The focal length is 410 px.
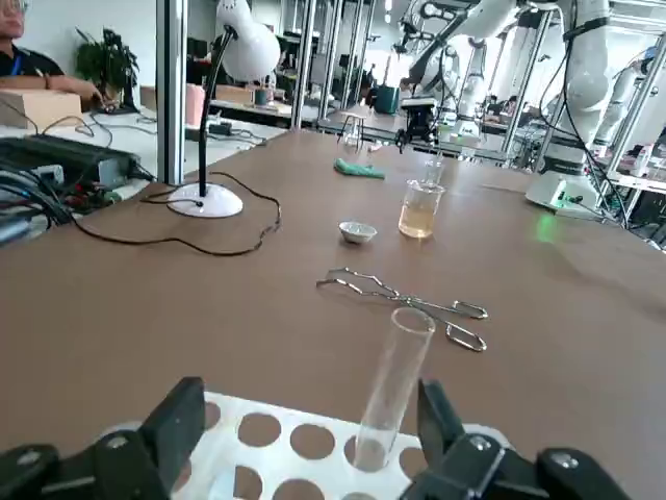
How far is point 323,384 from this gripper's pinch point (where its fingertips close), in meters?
0.24

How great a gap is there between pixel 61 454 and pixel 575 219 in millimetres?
1288

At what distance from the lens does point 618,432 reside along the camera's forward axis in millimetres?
384

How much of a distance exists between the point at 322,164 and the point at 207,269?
82.7 centimetres

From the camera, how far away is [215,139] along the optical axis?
1.46m

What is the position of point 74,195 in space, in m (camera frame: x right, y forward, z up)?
(-0.453, 0.696, 0.105)

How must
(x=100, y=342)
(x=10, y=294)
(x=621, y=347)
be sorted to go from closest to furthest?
(x=100, y=342), (x=10, y=294), (x=621, y=347)

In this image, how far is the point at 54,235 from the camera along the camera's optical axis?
1.866 feet

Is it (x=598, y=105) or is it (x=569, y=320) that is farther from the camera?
(x=598, y=105)

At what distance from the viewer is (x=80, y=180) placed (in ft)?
2.38

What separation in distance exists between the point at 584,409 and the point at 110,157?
87.8 cm

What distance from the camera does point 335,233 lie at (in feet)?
2.47

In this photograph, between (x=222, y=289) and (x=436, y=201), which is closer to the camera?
(x=222, y=289)

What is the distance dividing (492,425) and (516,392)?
0.220ft

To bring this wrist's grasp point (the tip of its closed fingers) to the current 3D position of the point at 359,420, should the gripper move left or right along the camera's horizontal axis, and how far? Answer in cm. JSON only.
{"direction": "right", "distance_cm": 3.0}

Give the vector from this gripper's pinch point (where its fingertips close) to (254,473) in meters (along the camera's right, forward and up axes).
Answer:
(-0.029, 0.028, -0.049)

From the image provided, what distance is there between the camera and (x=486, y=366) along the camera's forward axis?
0.45 m

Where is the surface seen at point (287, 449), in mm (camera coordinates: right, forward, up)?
(-23, 199, -96)

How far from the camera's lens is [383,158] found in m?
1.59

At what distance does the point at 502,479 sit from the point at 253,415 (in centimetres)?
15.4

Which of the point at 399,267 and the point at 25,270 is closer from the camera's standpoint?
the point at 25,270

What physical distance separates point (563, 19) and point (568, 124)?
277 millimetres

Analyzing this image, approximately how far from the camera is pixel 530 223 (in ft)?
3.41

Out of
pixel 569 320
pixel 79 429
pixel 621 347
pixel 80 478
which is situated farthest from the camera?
pixel 569 320

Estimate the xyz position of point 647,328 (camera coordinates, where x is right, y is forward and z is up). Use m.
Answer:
(0.466, 0.596, -0.109)

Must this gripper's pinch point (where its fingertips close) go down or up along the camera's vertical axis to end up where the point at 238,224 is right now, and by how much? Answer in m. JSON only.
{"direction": "up", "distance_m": 0.106}

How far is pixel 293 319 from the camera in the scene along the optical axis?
475 mm
